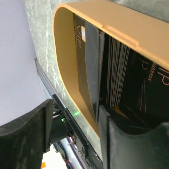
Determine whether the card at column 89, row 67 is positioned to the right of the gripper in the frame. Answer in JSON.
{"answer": true}
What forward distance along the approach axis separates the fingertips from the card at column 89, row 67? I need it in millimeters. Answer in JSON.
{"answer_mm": 12}
